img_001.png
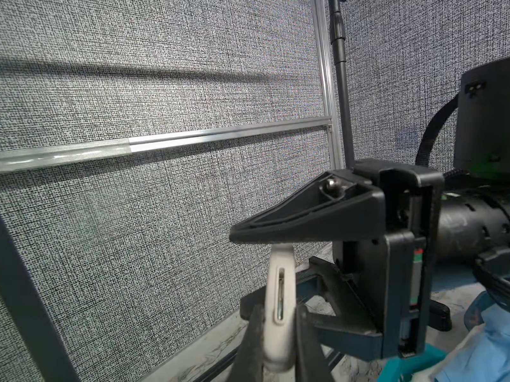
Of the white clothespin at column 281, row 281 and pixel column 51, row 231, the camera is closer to the white clothespin at column 281, row 281.
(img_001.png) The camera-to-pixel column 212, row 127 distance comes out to 605 mm.
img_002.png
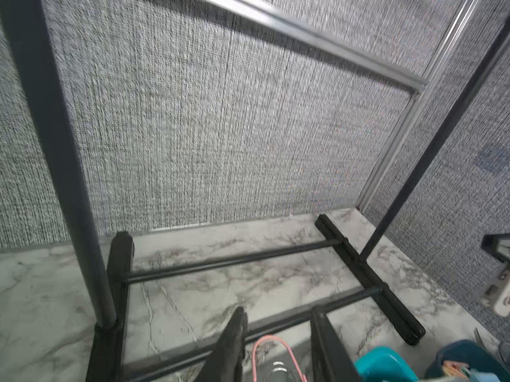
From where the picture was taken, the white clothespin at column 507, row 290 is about 163 mm away.
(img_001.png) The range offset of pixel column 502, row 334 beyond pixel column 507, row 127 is 124 mm.
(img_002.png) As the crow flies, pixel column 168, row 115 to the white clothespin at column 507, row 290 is 544 mm.
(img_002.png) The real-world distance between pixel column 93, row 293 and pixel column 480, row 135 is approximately 925 mm.
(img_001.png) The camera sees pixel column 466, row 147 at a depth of 114 mm.
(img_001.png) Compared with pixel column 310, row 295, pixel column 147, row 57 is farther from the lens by 366 mm.
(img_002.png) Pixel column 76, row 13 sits 347 mm from the camera.
